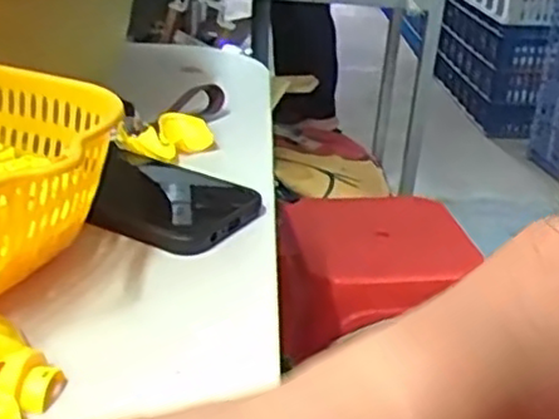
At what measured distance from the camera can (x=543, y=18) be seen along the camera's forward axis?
2.391 m

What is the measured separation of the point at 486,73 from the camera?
2.609 metres

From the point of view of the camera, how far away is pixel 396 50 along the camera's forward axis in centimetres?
202.2

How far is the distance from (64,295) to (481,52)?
2457 mm

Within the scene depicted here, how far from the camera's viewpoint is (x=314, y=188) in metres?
1.747

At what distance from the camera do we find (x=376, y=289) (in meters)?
1.053

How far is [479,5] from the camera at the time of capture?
102.61 inches

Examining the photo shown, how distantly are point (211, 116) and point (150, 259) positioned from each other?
8.85 inches

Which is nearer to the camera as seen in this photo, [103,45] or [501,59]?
[103,45]

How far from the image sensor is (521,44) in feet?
8.217

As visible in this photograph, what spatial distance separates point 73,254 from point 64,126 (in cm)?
7.7

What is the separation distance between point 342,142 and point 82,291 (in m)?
1.764

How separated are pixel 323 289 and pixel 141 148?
547 mm

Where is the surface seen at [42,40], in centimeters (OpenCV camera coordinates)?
(-16.7, -11.9, 54.8)

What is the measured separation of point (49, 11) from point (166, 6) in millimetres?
1022

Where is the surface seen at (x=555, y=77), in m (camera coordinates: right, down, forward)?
(0.855, -0.410, 2.366)

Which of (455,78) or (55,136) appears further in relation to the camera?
(455,78)

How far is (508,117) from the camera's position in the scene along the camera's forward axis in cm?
253.4

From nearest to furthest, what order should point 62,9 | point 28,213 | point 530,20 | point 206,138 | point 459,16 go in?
1. point 28,213
2. point 62,9
3. point 206,138
4. point 530,20
5. point 459,16

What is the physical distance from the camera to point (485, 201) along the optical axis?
2236 mm

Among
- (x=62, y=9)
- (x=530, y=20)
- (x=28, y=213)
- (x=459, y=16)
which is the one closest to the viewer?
(x=28, y=213)

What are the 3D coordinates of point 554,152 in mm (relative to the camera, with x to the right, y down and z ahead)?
(844, -175, 2348)

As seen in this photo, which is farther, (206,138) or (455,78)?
(455,78)
